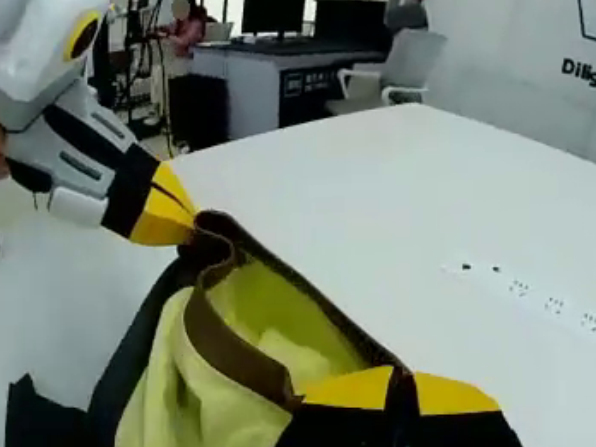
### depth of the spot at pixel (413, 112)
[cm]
Roughly 87.2 centimeters

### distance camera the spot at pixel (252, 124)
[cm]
Roughly 226.4 centimeters

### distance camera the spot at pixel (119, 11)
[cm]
Roughly 330.9 centimeters

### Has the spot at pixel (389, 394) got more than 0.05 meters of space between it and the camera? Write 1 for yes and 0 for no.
1

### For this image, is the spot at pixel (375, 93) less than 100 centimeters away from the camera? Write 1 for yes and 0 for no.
0

